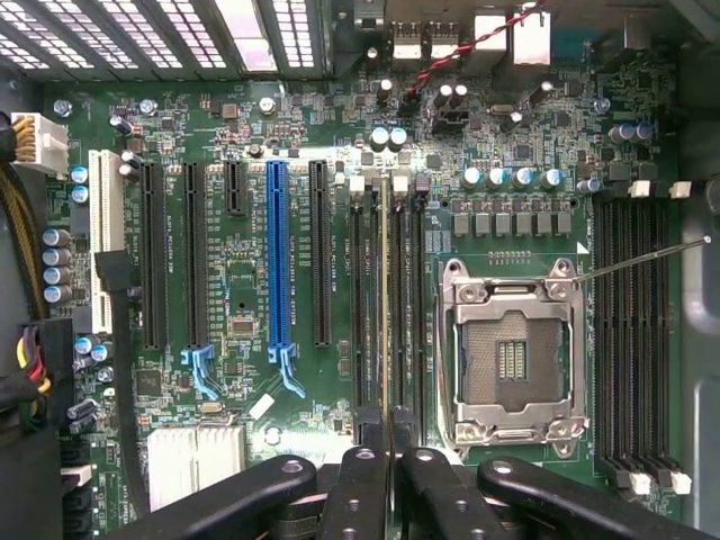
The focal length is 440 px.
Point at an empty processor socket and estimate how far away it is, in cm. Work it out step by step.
Location: (512, 354)
Opposite edges: (511, 278), (511, 443)
Apparent size = 443 - 278 = 165 px
True size ≈ 8.4 cm
Depth = focal length · true size / apparent size = 440 · 8.4 / 165 = 22.4 cm
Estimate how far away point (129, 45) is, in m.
0.19
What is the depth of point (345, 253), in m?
0.22
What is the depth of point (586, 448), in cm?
23.0
